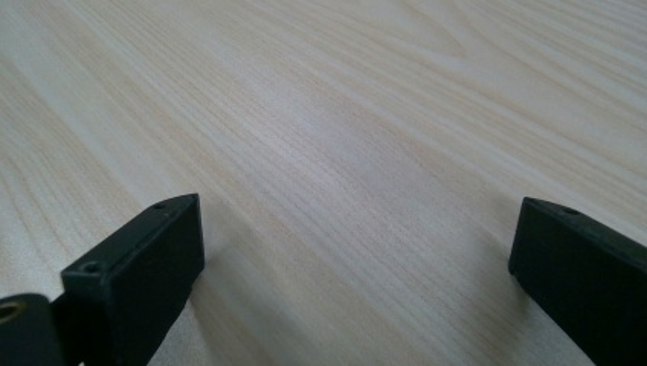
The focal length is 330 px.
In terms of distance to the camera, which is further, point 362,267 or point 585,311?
point 362,267

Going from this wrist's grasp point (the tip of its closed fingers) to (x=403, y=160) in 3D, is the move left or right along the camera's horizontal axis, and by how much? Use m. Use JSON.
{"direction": "right", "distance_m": 0.019}

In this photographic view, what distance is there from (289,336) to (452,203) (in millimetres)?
65

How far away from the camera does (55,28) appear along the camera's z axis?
0.485ft

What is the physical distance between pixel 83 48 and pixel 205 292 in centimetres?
12.2

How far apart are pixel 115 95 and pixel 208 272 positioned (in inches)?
3.28

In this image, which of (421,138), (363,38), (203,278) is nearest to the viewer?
(203,278)

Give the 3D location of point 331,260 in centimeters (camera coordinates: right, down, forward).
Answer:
(0.3, 2.4, 10.1)

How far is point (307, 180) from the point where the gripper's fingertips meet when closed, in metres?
0.016

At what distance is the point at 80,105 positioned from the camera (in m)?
0.128

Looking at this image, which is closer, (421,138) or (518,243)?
(518,243)

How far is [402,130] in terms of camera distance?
0.122m

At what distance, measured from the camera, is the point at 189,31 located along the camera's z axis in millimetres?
146

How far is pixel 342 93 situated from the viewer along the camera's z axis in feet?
0.426

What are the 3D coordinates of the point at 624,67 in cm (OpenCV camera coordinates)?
(12.4, -4.7, 13.5)

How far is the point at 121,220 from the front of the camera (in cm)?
10.6

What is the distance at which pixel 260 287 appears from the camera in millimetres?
97

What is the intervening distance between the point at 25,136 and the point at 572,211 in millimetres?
175

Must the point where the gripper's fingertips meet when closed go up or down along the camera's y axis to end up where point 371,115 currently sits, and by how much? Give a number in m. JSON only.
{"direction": "up", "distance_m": 0.032}

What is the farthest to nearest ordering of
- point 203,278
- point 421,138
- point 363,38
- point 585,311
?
1. point 363,38
2. point 421,138
3. point 203,278
4. point 585,311

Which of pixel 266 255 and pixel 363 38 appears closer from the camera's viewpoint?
pixel 266 255

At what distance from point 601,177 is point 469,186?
0.153 ft

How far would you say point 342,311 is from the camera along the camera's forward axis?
94mm

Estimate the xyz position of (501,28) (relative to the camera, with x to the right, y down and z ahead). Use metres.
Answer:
(0.079, -0.069, 0.147)

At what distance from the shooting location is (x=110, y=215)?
10.7 cm

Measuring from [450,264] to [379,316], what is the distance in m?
0.027

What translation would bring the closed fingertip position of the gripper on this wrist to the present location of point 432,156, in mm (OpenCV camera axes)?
(30, -16, 5)
